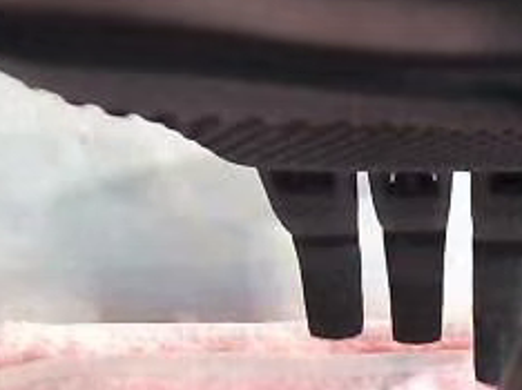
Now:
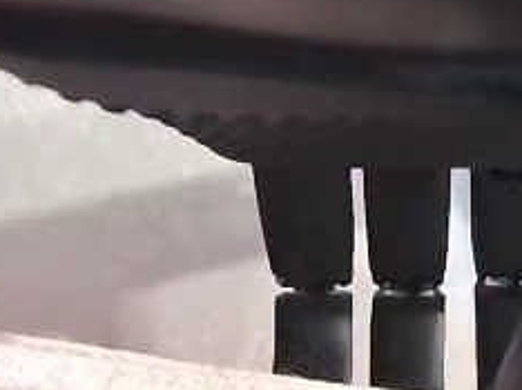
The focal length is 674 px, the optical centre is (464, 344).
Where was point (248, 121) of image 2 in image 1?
on the gripper
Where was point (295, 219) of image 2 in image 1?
on the gripper
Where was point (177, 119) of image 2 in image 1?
on the gripper
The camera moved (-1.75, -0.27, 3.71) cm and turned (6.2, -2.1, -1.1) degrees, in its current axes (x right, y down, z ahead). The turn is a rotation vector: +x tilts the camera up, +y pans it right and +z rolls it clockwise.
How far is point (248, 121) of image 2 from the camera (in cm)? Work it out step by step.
Same point in image 1: it moves with the camera, so can't triangulate
Depth ≈ 5.1 cm
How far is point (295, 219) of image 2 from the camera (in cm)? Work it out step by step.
Same point in image 1: it moves with the camera, so can't triangulate
Depth ≈ 5.2 cm
